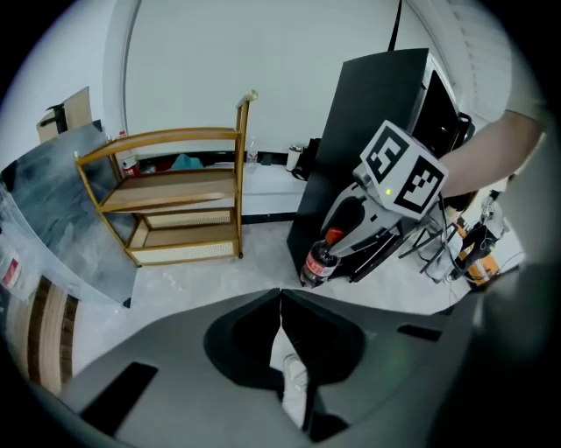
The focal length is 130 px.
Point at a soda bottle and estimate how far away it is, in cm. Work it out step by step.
Pixel: (320, 265)
Edge pixels: (309, 251), (337, 264)
Apparent size = sqrt((337 - 309)^2 + (264 - 251)^2) = 31 px
Physical size ≈ 5.3 cm
Depth = focal length * physical size / apparent size = 130 * 5.3 / 31 = 22.2 cm
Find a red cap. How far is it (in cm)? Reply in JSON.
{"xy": [336, 234], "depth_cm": 20.7}
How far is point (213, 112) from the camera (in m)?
0.599
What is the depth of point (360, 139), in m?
0.332
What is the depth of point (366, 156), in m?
0.137
